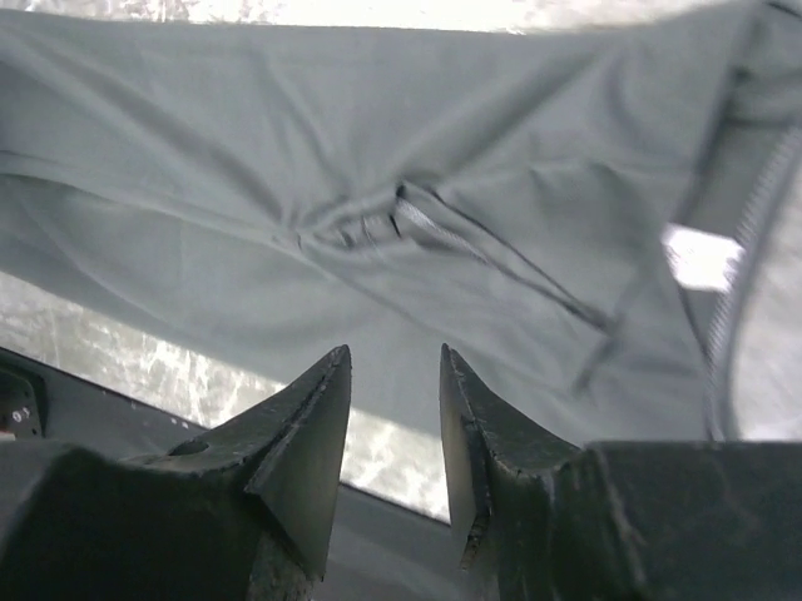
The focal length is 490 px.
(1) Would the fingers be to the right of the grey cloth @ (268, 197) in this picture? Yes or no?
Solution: Yes
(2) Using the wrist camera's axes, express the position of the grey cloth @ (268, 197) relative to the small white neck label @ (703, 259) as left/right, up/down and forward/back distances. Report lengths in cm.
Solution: left 20.5; up 4.1; forward 7.1
